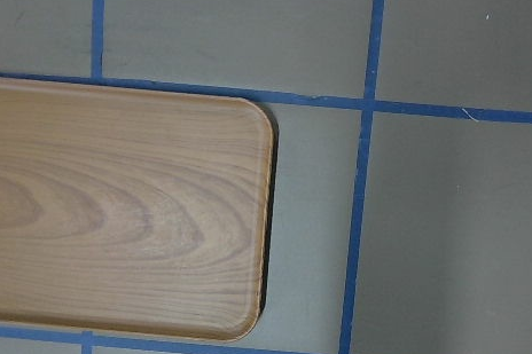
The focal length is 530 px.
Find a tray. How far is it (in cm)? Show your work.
Location: (107, 207)
Edge pixels: (90, 327), (110, 87)
Size in the image = sqrt((110 - 90)^2 + (327 - 87)^2) = 241 px
Physical size ≈ 22.4 cm
Distance from the camera = focal length * physical size / size in the image = 530 * 22.4 / 241 = 49.3 cm
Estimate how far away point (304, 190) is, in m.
0.484
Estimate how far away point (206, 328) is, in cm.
49.8
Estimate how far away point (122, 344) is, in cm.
50.3
